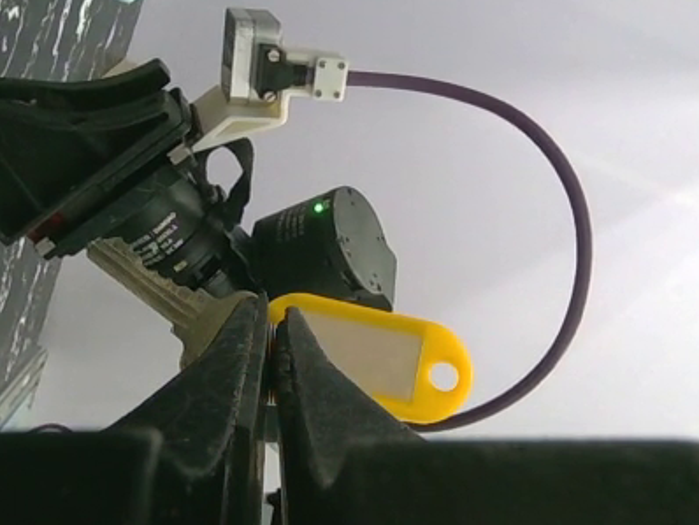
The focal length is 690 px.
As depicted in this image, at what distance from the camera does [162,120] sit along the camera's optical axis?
0.297 meters

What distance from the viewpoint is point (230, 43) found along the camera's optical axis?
0.313m

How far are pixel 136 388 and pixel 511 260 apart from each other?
54.3cm

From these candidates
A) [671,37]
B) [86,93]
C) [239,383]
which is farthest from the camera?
[671,37]

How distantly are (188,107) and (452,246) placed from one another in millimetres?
647

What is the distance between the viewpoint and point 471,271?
0.945 meters

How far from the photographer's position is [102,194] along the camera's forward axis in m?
0.309

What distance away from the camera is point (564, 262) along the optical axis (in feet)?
3.132

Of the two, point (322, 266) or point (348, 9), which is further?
point (348, 9)

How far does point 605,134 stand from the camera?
0.920 meters

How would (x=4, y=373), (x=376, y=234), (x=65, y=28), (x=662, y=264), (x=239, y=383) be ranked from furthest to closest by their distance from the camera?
(x=662, y=264) > (x=4, y=373) > (x=65, y=28) > (x=376, y=234) > (x=239, y=383)

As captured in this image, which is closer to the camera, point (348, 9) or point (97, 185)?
point (97, 185)

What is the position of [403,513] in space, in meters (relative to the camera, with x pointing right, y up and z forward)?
(0.002, -0.011, 0.032)

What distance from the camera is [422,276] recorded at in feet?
3.089

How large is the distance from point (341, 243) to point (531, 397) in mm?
752

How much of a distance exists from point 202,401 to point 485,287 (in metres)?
0.887

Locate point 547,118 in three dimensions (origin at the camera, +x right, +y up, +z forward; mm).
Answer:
(252, 186, 908)

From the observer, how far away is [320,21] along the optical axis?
84.7cm

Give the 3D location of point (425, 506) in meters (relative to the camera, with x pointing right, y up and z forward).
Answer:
(0.003, -0.011, 0.033)

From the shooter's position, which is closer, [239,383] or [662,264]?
[239,383]

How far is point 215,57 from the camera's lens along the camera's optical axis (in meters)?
0.838

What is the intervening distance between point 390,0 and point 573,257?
0.414 m

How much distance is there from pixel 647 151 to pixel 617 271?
0.532 ft
